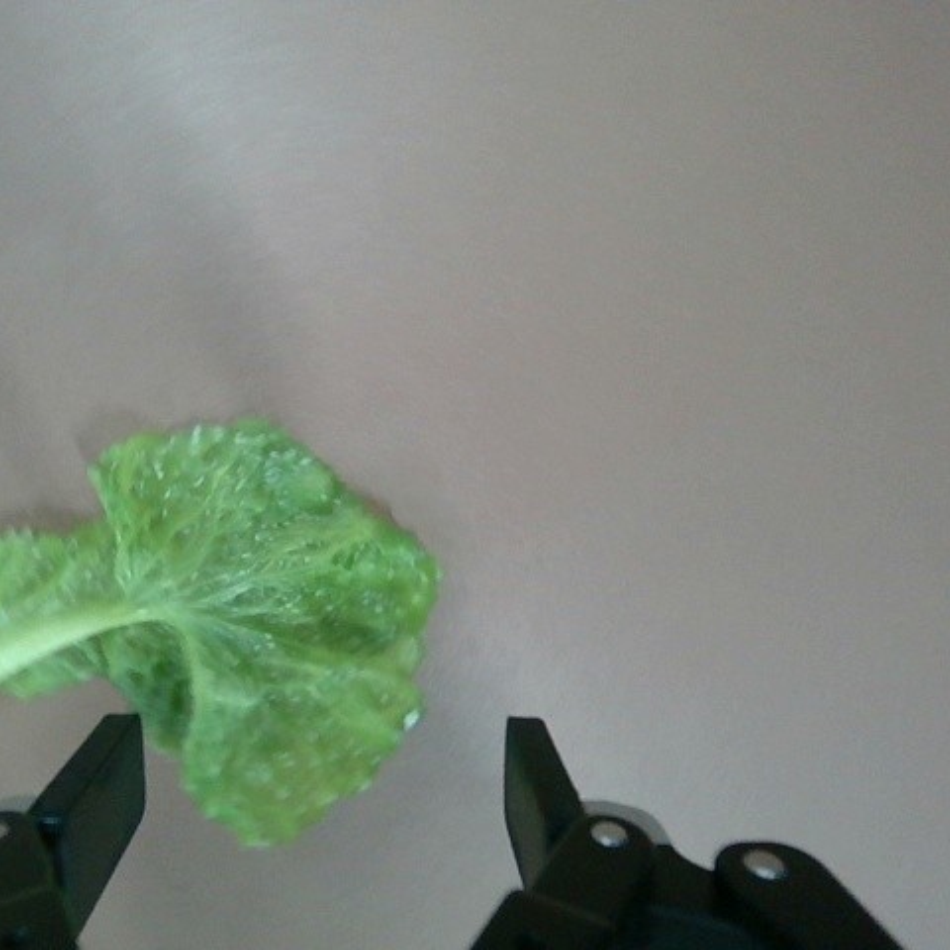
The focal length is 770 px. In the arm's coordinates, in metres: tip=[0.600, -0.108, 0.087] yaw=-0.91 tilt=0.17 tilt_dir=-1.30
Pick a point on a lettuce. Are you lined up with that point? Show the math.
Lettuce: at (242, 598)
Where the gripper would land: (298, 643)
Offset right in the image ≈ -0.018 m
Offset up in the image ≈ 0.015 m
Image right, in the arm's axes = (cos(yaw), sin(yaw)) = (cos(-0.91), sin(-0.91)) = (0.614, -0.790)
Image up, in the arm's axes = (-sin(yaw), cos(yaw)) = (0.790, 0.614)
Move = offset right × image right + offset up × image up = -0.018 × (0.614, -0.790) + 0.015 × (0.790, 0.614) = (0.001, 0.023) m
Target = tip + move = (0.600, -0.108) + (0.001, 0.023) = (0.601, -0.085) m
Length of the move = √(0.001² + 0.023²) = 0.023 m
Lined up (within 0.02 m)? 0.023 ≥ 0.02, so no
